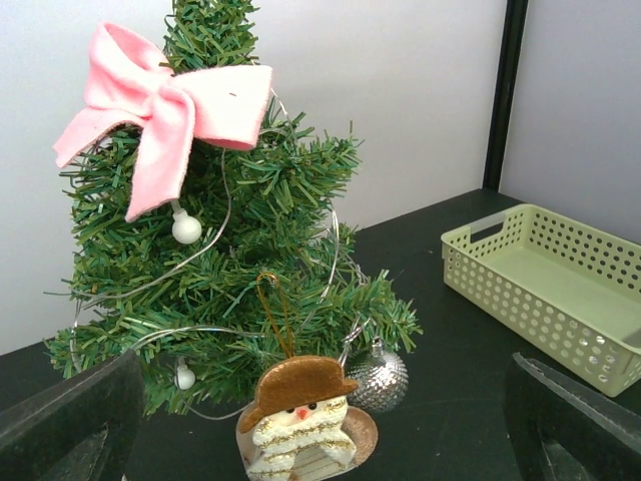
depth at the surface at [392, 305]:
30 centimetres
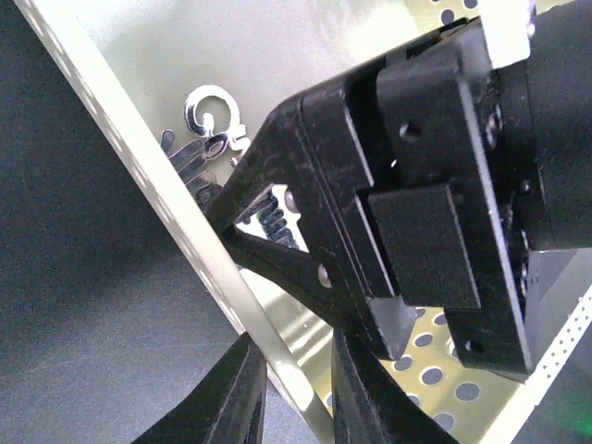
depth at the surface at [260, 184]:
9 centimetres
